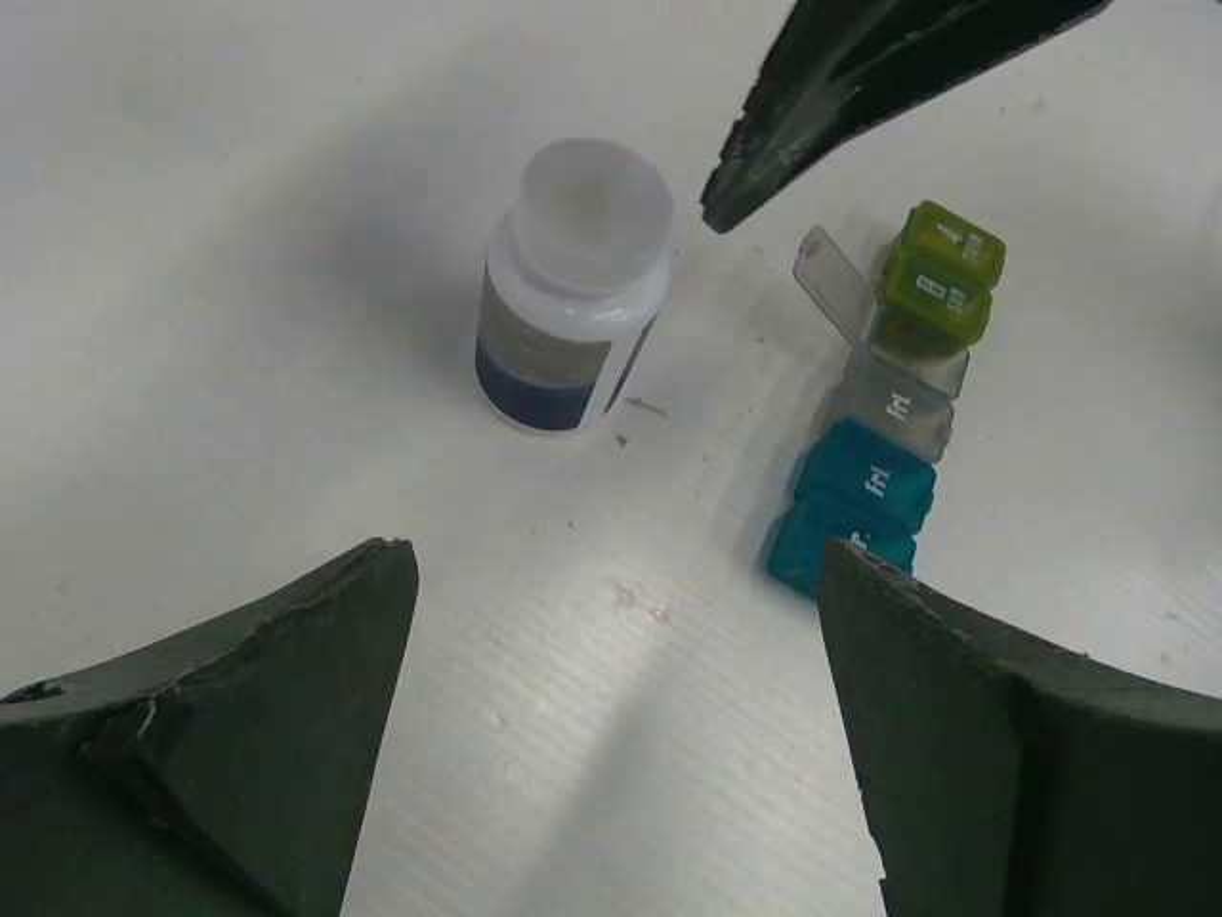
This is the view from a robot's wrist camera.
breadth of the white plastic pill bottle (inches) = 1.8
breadth of the white cap (inches) = 1.4
lens-to-white plastic pill bottle distance (inches) = 6.9
distance between the white cap near (592, 214) and the white plastic pill bottle near (579, 249) (inches) = 0.4
